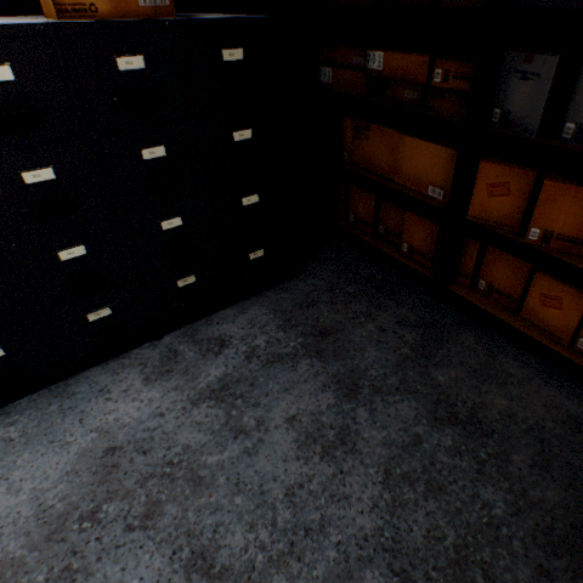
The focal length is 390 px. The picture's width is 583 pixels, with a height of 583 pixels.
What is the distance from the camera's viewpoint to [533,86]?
4.37ft

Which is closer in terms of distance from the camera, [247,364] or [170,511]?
[170,511]

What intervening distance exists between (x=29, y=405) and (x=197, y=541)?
98 centimetres

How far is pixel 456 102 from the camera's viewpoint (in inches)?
64.9

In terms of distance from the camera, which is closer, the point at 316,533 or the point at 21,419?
the point at 316,533

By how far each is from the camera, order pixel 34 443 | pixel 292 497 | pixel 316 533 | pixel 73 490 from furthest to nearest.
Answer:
pixel 34 443 > pixel 73 490 > pixel 292 497 > pixel 316 533

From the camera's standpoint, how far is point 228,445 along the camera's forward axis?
1.55m

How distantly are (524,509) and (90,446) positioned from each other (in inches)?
62.0

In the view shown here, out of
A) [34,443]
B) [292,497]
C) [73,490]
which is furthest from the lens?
[34,443]

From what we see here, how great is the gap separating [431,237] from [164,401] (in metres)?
1.56

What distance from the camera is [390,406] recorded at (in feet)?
5.33

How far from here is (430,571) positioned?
1.17 meters

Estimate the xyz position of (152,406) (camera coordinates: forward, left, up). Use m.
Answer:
(1.72, 0.57, -0.48)

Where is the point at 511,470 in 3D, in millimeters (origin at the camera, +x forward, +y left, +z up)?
(1376, -803, -647)

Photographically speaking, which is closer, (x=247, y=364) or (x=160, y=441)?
(x=160, y=441)

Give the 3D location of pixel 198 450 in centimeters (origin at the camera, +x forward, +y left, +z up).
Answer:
(154, 34, -60)

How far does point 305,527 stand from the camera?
130cm

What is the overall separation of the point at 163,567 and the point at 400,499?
0.77 m

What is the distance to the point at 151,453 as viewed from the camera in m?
1.55

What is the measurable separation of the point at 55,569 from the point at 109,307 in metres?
0.93

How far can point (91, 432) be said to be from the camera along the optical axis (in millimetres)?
1639

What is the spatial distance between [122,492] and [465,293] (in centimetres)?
174

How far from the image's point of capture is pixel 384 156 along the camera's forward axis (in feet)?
6.97
